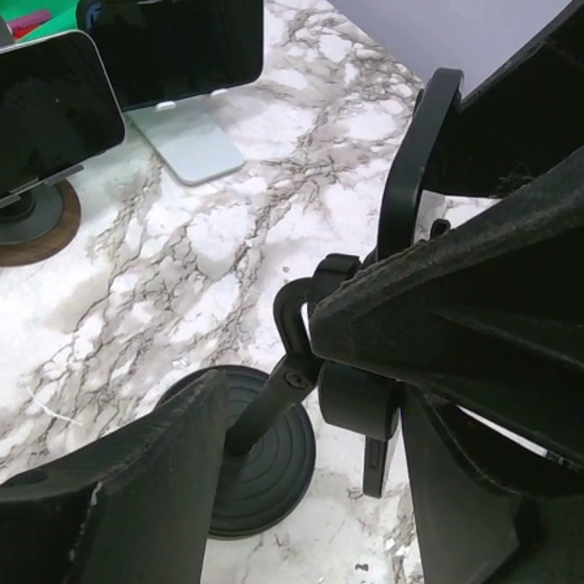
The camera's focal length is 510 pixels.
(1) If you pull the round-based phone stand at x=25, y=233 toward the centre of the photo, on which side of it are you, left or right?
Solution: Right.
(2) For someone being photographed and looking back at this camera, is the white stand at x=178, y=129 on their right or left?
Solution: Right.
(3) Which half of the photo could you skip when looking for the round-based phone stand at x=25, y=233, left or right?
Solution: Right.
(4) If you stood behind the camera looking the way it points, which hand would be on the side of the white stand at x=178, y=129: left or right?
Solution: Left.
